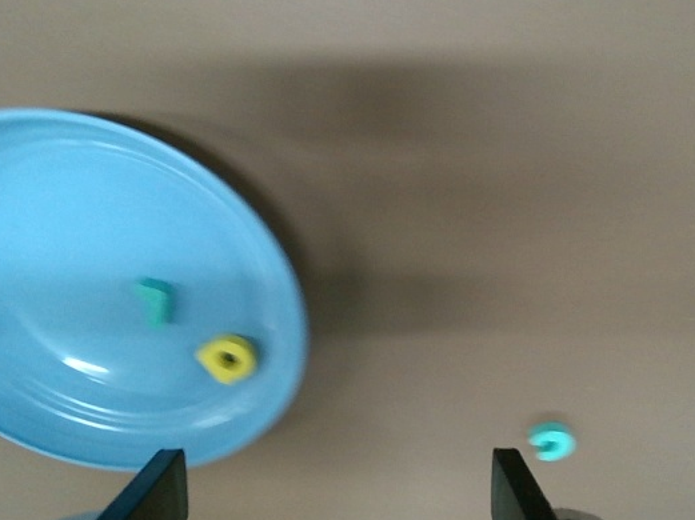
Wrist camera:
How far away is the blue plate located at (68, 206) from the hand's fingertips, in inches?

That's about 6.9 inches.

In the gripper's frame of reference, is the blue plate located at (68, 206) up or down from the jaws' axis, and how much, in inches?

The gripper should go 3.3 inches up.

